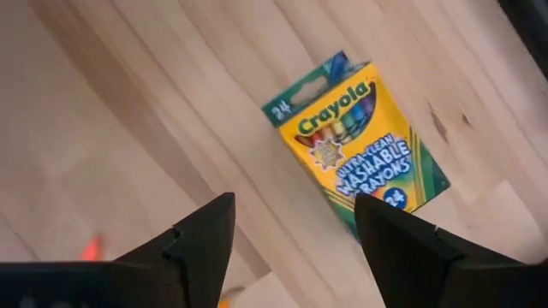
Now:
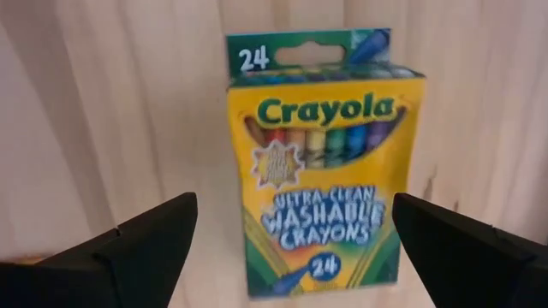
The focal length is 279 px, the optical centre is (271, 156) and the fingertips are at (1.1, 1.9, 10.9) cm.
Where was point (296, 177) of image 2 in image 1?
[341, 154]
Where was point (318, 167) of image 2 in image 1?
[349, 140]
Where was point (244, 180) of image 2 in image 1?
[314, 171]
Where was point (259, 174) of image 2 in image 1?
[320, 164]
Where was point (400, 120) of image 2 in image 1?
[375, 89]
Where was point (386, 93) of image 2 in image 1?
[357, 81]
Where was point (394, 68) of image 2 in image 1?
[356, 67]
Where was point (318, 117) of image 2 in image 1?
[331, 114]
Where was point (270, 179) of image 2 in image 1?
[327, 163]
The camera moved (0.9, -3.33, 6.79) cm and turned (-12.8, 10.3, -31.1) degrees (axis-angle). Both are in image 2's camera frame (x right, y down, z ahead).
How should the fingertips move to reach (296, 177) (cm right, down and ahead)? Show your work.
Match in image 1: (341, 154)
Lens distortion: small
Without the rotation = (341, 154) rotated by (12.8, -10.3, 31.1) degrees = (300, 118)
Shift in y = 118 - 177 = -59 px
Pixels from centre = 118 - 156 = -38 px
Depth = (focal length · move down - pixels from centre · move ahead) / shift = (279 · (-3.33) - (-38) · 6.79) / (-59) = (-929.07 - (-258.02)) / (-59) = -671.05 / (-59) = 11.4 cm
Right of the camera = (x - centre x) · depth / focal length = (296 - 271) · 11.4 / 279 = 1.0 cm
Down from the camera = (y - centre y) · depth / focal length = (177 - 156) · 11.4 / 279 = 0.9 cm
From the fingertips = (right, down, depth) - fingertips = (1.0, 0.9, 11.4) - (1.1, 1.9, 10.9) = (-0.1, -1.0, 0.5) cm
Between the fingers? maybe
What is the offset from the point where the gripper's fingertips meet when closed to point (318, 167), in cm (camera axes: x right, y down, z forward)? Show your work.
Match in image 1: (349, 140)
Lens distortion: small
Without the rotation = (349, 140) rotated by (12.8, -10.3, 31.1) degrees = (314, 110)
Shift in y = 110 - 167 = -57 px
Pixels from centre = 110 - 156 = -46 px
Depth = (focal length · move down - pixels from centre · move ahead) / shift = (279 · (-3.33) - (-46) · 6.79) / (-57) = (-929.07 - (-312.34)) / (-57) = -616.73 / (-57) = 10.8 cm
Right of the camera = (x - centre x) · depth / focal length = (318 - 271) · 10.8 / 279 = 1.8 cm
Down from the camera = (y - centre y) · depth / focal length = (167 - 156) · 10.8 / 279 = 0.4 cm
From the fingertips = (right, down, depth) - fingertips = (1.8, 0.4, 10.8) - (1.1, 1.9, 10.9) = (0.7, -1.5, -0.1) cm
Between the fingers? maybe
